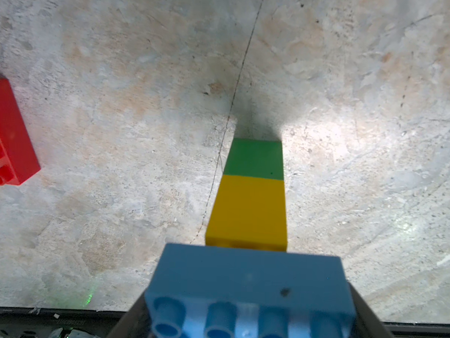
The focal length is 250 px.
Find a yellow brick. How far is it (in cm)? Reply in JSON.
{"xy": [246, 224], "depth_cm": 10.0}
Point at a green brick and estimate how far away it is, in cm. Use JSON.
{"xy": [254, 157], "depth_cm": 14.0}
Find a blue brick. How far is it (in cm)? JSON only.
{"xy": [234, 280], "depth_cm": 7.9}
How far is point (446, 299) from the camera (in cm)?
21.4
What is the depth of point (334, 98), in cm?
14.3
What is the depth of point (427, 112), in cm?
14.2
